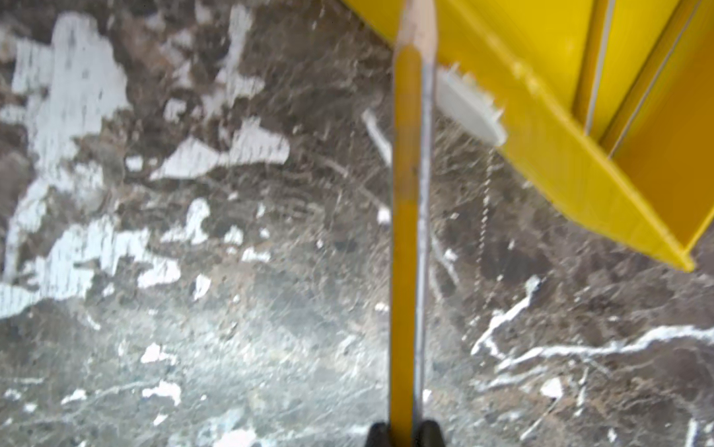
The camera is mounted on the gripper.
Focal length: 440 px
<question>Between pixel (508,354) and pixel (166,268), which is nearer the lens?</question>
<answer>pixel (166,268)</answer>
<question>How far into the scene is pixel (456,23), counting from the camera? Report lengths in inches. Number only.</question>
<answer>4.5</answer>
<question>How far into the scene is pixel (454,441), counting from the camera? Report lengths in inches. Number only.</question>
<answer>8.8</answer>
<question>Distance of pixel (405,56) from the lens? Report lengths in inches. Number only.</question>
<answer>2.5</answer>
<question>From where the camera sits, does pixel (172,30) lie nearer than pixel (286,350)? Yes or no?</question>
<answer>Yes.</answer>
